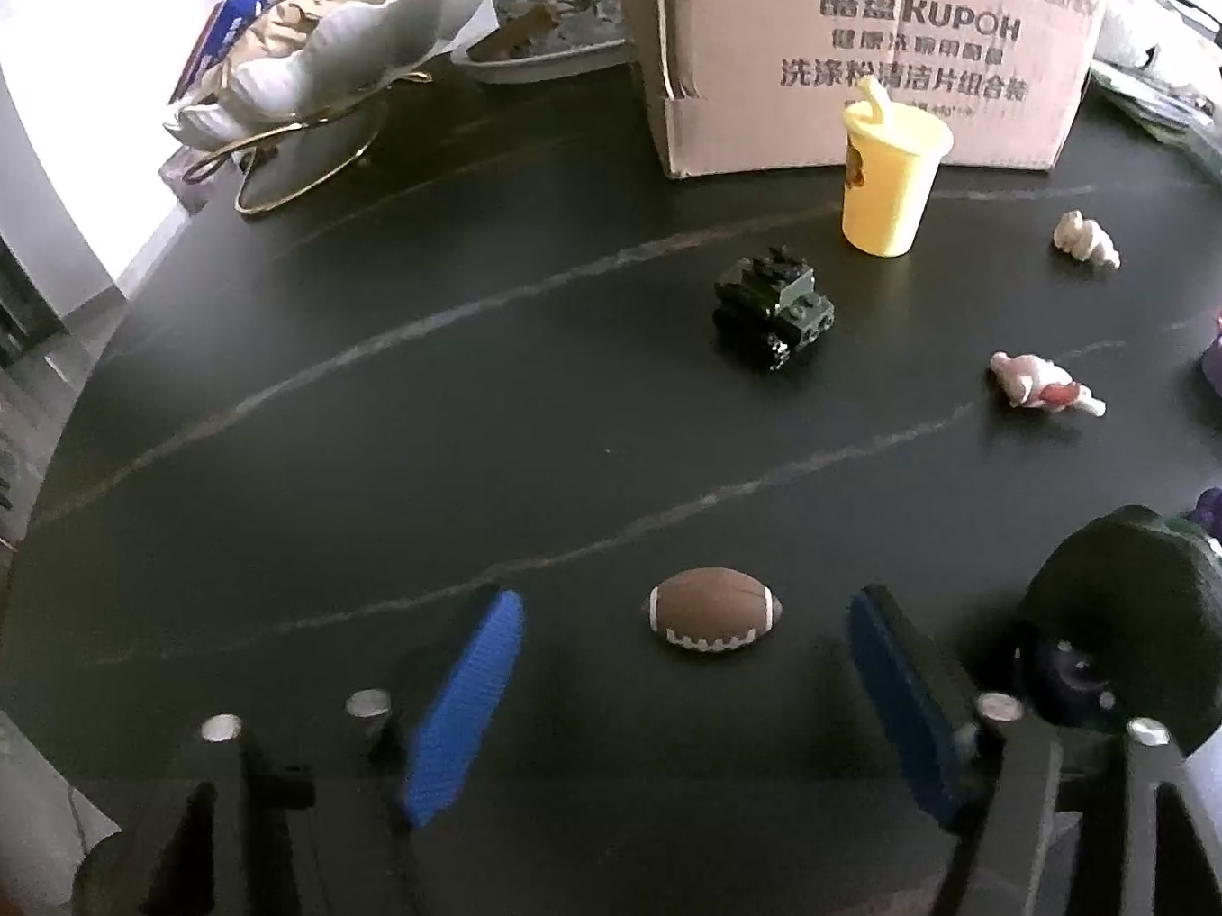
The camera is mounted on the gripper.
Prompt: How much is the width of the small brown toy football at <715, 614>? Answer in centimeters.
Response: About 2.0 cm.

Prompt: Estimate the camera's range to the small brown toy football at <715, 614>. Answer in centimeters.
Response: About 12.1 cm.

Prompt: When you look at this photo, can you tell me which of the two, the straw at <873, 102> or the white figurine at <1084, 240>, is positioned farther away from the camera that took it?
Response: The white figurine.

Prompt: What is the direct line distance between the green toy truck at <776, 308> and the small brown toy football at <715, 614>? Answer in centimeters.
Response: About 9.1 cm.

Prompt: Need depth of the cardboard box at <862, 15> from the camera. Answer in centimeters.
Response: About 17.0 cm.

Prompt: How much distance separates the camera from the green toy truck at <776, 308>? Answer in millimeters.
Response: About 161 mm.

